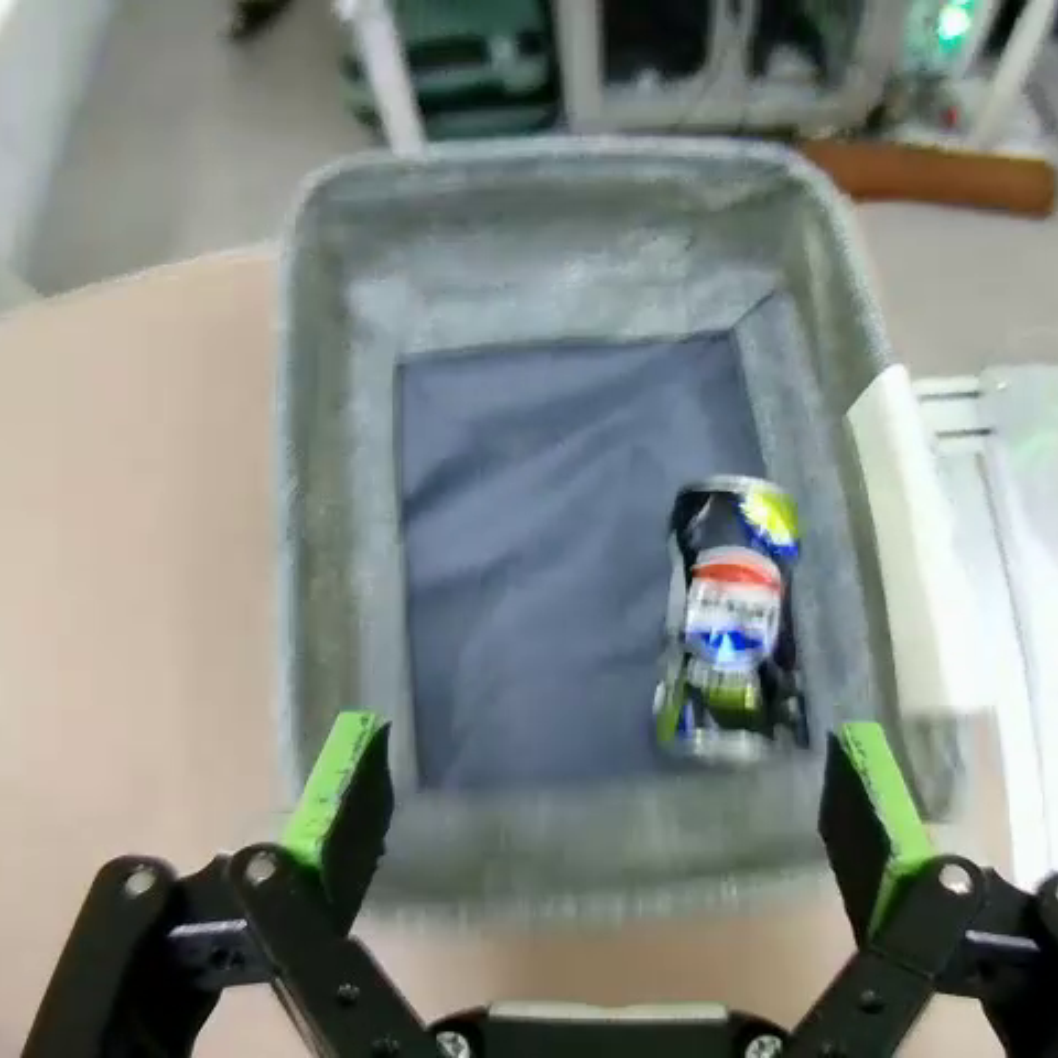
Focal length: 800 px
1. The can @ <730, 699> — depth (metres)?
0.283 m
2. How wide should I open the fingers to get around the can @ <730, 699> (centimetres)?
4.7 cm
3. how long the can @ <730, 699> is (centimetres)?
10.7 cm
